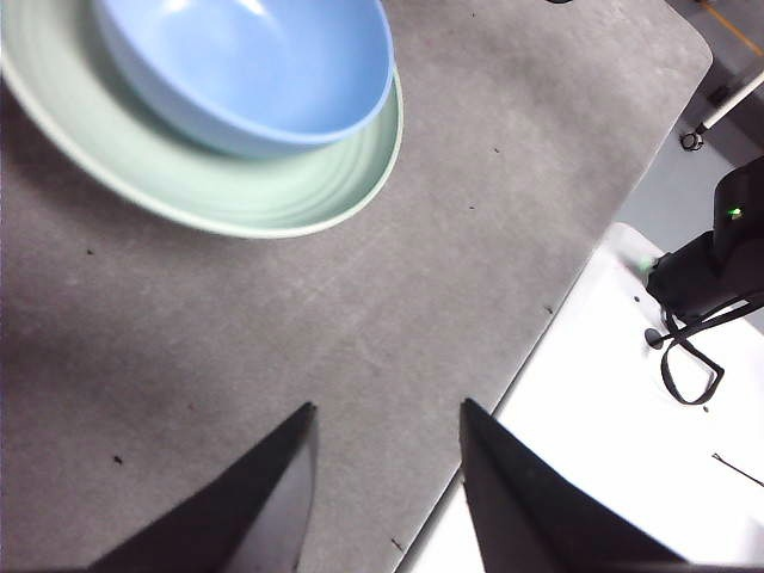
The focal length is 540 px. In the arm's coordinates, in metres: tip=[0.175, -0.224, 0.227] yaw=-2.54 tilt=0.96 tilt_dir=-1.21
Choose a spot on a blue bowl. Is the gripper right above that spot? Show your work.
Blue bowl: at (258, 78)
Spot straight below the gripper: (266, 541)
Offset right in the picture ≈ -0.046 m
Offset up in the picture ≈ 0.257 m
Picture right, in the arm's axes = (cos(yaw), sin(yaw)) = (cos(-2.54), sin(-2.54)) = (-0.824, -0.566)
Picture up, in the arm's axes = (-sin(yaw), cos(yaw)) = (0.566, -0.824)
Move = offset right × picture right + offset up × picture up = -0.046 × (-0.824, -0.566) + 0.257 × (0.566, -0.824) = (0.183, -0.186) m
Goal = tip + move = (0.175, -0.224) + (0.183, -0.186) = (0.358, -0.410) m
Length of the move = √(0.183² + (-0.186)²) = 0.261 m
Lined up (within 0.02 m)? 0.261 ≥ 0.02, so no
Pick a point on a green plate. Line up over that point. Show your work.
Green plate: at (60, 71)
Spot straight below the gripper: (266, 541)
Offset right in the picture ≈ -0.141 m
Offset up in the picture ≈ 0.200 m
Picture right, in the arm's axes = (cos(yaw), sin(yaw)) = (cos(-2.54), sin(-2.54)) = (-0.824, -0.566)
Picture up, in the arm's axes = (-sin(yaw), cos(yaw)) = (0.566, -0.824)
Move = offset right × picture right + offset up × picture up = -0.141 × (-0.824, -0.566) + 0.200 × (0.566, -0.824) = (0.229, -0.085) m
Goal = tip + move = (0.175, -0.224) + (0.229, -0.085) = (0.404, -0.309) m
Length of the move = √(0.229² + (-0.085)²) = 0.244 m
Lined up before moving (within 0.02 m)? 0.244 ≥ 0.02, so no
